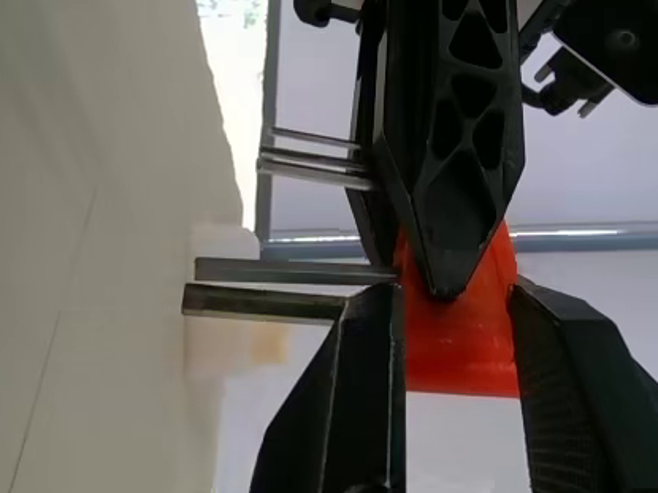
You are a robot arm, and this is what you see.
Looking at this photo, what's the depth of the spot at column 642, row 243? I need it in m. 0.853m
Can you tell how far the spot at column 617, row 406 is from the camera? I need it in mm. 65mm
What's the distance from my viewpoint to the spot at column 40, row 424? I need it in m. 0.299m
